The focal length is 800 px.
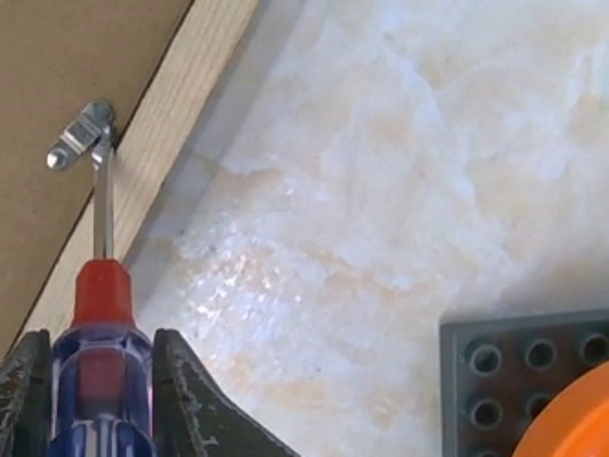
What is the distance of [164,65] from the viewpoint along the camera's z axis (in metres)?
0.207

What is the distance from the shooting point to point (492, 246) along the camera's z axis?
25.1 cm

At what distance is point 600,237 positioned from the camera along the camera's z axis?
25.8 centimetres

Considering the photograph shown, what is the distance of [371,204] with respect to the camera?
240mm

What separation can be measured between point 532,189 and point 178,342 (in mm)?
149

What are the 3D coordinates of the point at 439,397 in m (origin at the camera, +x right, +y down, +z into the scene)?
(0.039, 0.051, 0.254)

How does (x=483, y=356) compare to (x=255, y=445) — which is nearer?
(x=255, y=445)

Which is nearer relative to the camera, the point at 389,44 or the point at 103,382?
the point at 103,382

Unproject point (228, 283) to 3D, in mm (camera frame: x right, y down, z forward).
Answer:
(-23, 16, 233)

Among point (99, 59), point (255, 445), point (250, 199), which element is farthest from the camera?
point (250, 199)

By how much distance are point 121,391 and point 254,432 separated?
4.5 centimetres

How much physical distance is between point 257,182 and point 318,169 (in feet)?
0.058

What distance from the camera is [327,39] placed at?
0.755 feet

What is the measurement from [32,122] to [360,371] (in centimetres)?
12.1

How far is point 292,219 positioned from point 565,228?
0.267 ft

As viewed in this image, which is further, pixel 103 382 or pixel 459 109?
pixel 459 109

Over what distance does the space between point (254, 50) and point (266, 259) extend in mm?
60

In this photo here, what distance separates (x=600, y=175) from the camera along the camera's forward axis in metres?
0.255

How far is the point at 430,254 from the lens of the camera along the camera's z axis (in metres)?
0.246

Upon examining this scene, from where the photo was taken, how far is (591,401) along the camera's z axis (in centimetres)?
21.5

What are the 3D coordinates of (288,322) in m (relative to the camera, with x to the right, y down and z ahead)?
(-0.005, 0.028, 0.239)

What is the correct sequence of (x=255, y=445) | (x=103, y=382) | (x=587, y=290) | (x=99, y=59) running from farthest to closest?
(x=587, y=290) > (x=99, y=59) > (x=103, y=382) > (x=255, y=445)

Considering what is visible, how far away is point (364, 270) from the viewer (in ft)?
0.795
